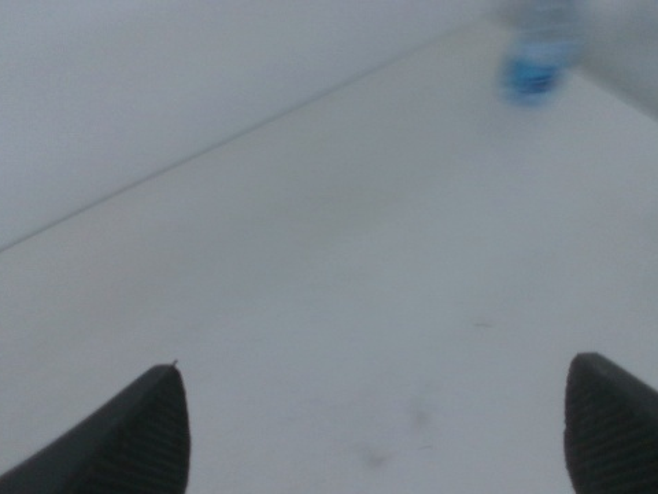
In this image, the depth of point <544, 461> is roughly 46.4cm.
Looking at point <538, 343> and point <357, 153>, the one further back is point <357, 153>.
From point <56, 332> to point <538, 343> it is 41.7cm.
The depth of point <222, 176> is 68.2cm.
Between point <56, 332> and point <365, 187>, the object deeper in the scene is point <365, 187>.
